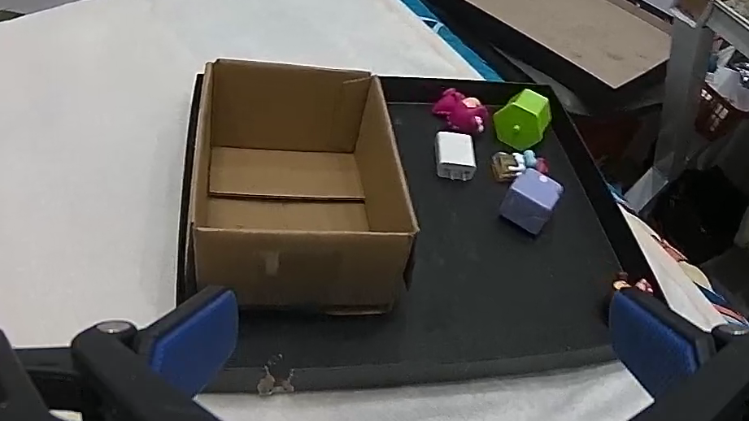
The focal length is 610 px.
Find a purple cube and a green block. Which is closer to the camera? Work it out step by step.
Purple cube: at (533, 195), depth ≈ 55.5 cm
Green block: at (524, 118), depth ≈ 64.3 cm
Depths: 55.5 < 64.3
Answer: purple cube
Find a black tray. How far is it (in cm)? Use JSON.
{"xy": [497, 301], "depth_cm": 50.9}
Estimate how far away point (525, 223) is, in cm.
56.8
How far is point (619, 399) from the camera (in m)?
0.46
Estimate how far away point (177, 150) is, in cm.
55.1
